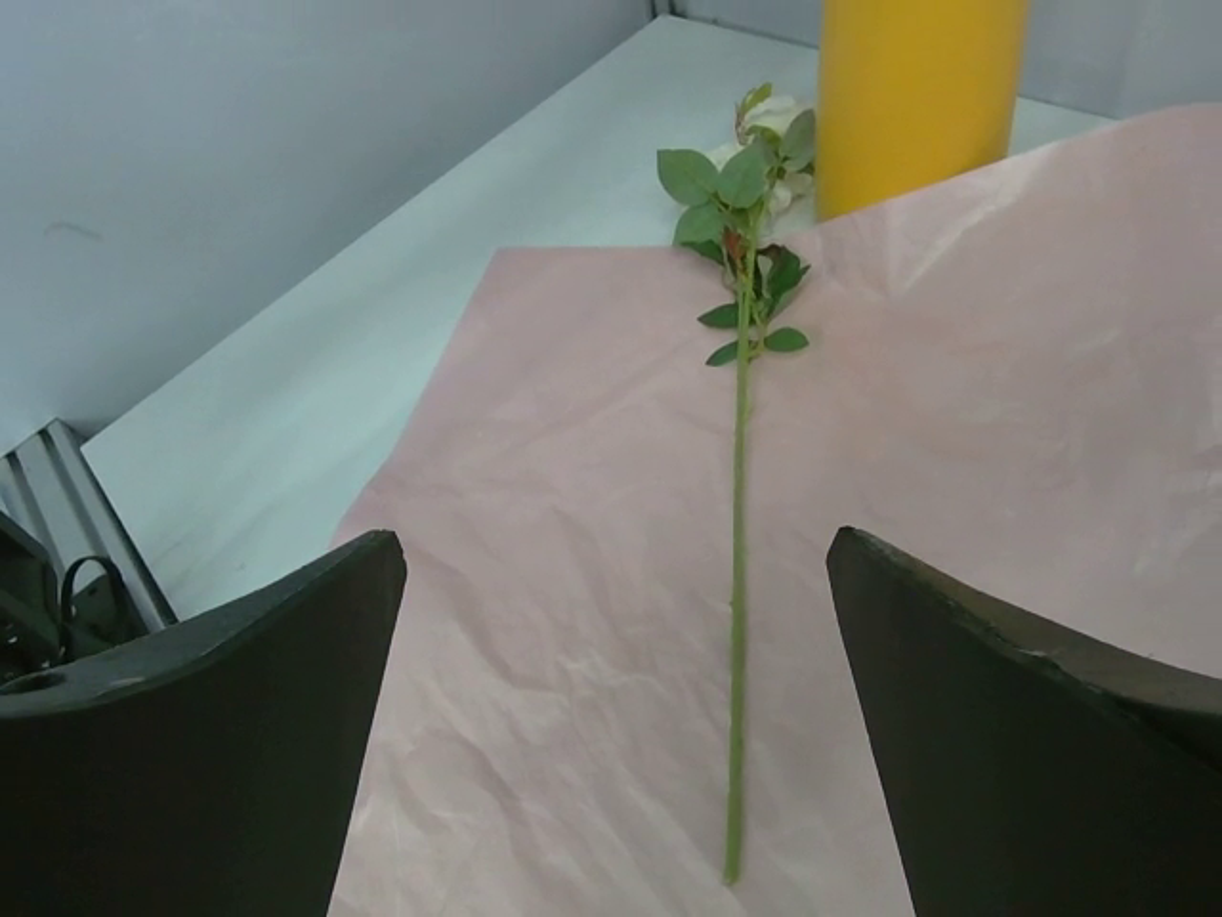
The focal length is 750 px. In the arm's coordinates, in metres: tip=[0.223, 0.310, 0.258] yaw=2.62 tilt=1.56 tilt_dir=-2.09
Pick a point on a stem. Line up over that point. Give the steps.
Stem: at (732, 868)
Spot straight below the gripper: (750, 812)
Error right in the image ~ -0.010 m
Error up in the image ~ -0.022 m
Image right, in the arm's axes = (cos(yaw), sin(yaw)) = (cos(2.62), sin(2.62)) = (-0.867, 0.498)
Image up, in the arm's axes = (-sin(yaw), cos(yaw)) = (-0.498, -0.867)
Move = error right * image right + error up * image up = -0.010 * (-0.867, 0.498) + (-0.022) * (-0.498, -0.867) = (0.020, 0.014) m
New position = tip + move = (0.223, 0.310) + (0.020, 0.014) = (0.243, 0.324) m
Distance to move = sqrt(0.020**2 + 0.014**2) = 0.024 m
Lined up before moving (within 0.02 m)? 0.024 >= 0.02, so no
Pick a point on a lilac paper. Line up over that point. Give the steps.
Lilac paper: at (999, 405)
Spot straight below the gripper: (750, 812)
Error right in the image ~ 0.159 m
Error up in the image ~ 0.194 m
Image right, in the arm's axes = (cos(yaw), sin(yaw)) = (cos(2.62), sin(2.62)) = (-0.867, 0.498)
Image up, in the arm's axes = (-sin(yaw), cos(yaw)) = (-0.498, -0.867)
Move = error right * image right + error up * image up = 0.159 * (-0.867, 0.498) + 0.194 * (-0.498, -0.867) = (-0.234, -0.089) m
New position = tip + move = (0.223, 0.310) + (-0.234, -0.089) = (-0.011, 0.221) m
Distance to move = sqrt((-0.234)**2 + (-0.089)**2) = 0.250 m
Lined up before moving (within 0.02 m)? 0.250 >= 0.02, so no
